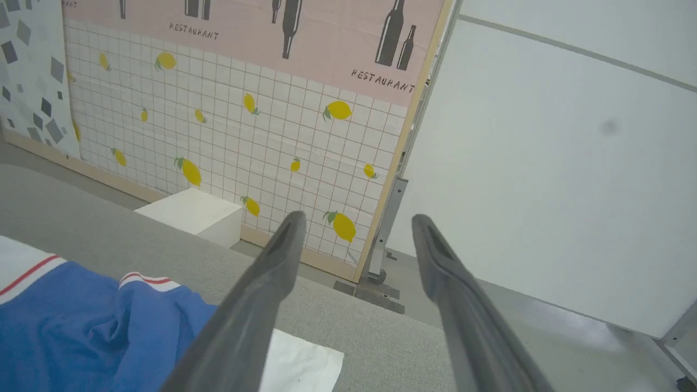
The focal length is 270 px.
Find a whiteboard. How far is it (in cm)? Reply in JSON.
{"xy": [550, 173], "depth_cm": 86.0}
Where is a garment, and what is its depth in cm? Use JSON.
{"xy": [98, 332], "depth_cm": 23.0}
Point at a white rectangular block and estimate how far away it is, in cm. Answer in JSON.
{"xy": [197, 213], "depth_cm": 86.6}
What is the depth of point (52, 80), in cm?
100.2
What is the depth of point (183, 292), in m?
0.300
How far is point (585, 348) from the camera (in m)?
0.973
